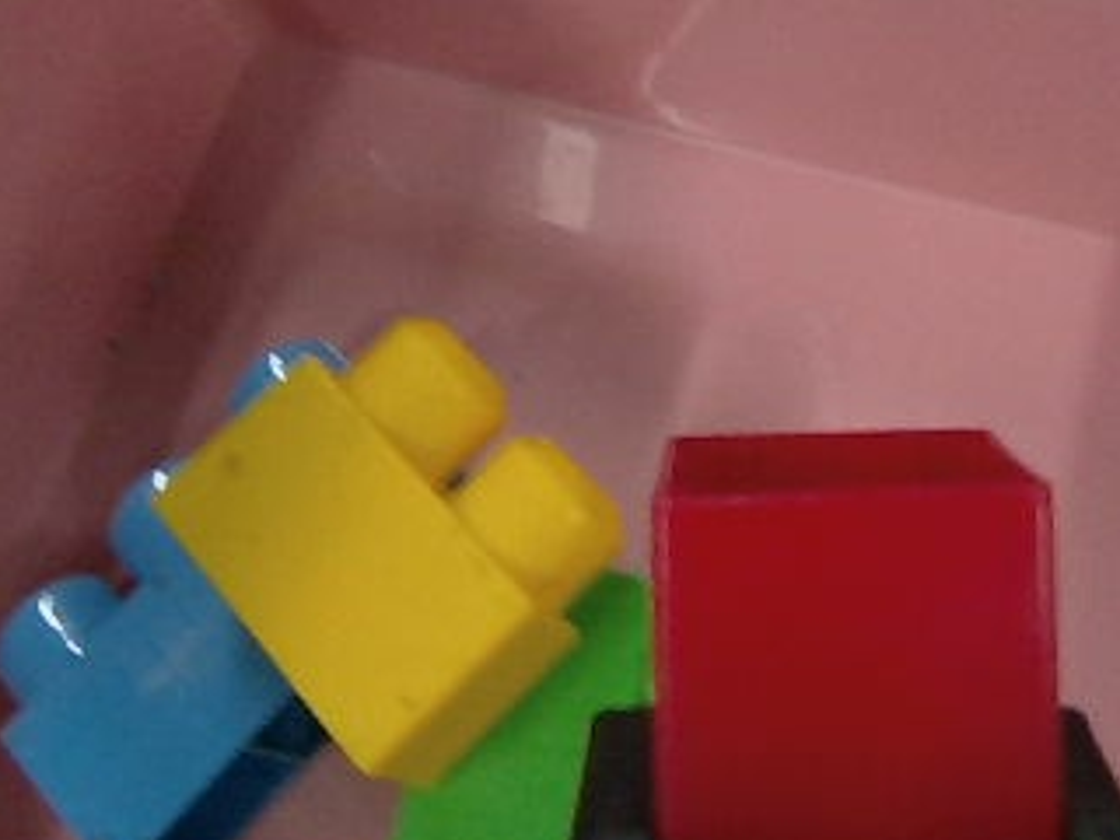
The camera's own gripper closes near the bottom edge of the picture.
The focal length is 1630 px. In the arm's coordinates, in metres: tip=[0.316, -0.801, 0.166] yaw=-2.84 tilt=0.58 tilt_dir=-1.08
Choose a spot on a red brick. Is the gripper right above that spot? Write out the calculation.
Red brick: pixel (848, 691)
Going straight down, the gripper lands at: (837, 806)
Gap right in the image ≈ 0.003 m
Gap up in the image ≈ 0.004 m
Image right, in the arm's axes = (cos(yaw), sin(yaw)) = (cos(-2.84), sin(-2.84)) = (-0.955, -0.297)
Image up, in the arm's axes = (-sin(yaw), cos(yaw)) = (0.297, -0.955)
Move = gap right × image right + gap up × image up = 0.003 × (-0.955, -0.297) + 0.004 × (0.297, -0.955) = (-0.002, -0.005) m
Target = tip + move = (0.316, -0.801) + (-0.002, -0.005) = (0.314, -0.806) m
Distance to move = √((-0.002)² + (-0.005)²) = 0.005 m
Lined up (within 0.02 m)? 0.005 < 0.02, so yes
